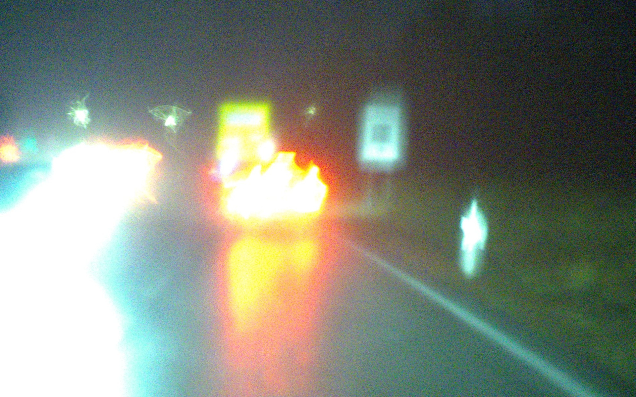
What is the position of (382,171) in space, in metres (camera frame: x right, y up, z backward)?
(2.10, 0.74, -36.01)

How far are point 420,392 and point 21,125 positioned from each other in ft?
206

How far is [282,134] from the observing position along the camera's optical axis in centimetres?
7196

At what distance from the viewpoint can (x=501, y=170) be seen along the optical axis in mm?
35858

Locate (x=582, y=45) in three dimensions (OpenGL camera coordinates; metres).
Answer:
(6.19, 3.44, -26.39)

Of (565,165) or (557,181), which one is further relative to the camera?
(557,181)

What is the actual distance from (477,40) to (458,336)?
26.3m

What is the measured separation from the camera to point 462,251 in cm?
2066

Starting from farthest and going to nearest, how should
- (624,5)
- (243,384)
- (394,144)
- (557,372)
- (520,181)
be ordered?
(394,144) > (520,181) > (624,5) > (557,372) > (243,384)

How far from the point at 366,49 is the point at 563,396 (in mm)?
28318

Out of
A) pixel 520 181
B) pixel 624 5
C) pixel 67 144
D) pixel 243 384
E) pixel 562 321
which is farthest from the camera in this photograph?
pixel 67 144

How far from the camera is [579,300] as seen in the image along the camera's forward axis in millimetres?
13793

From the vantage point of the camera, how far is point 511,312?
42.7 feet

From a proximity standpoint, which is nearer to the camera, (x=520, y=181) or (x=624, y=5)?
(x=624, y=5)

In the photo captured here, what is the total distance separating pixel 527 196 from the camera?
29.6 metres

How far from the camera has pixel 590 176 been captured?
26918mm

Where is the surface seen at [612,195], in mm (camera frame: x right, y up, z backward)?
(6648, -30, -25407)

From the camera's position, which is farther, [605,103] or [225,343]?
[605,103]

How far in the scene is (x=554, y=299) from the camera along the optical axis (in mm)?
13580

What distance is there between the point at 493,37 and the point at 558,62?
8725 millimetres

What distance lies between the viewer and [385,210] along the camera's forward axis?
3607 centimetres

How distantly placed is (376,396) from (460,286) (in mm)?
7483

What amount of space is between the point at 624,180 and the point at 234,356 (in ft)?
58.8
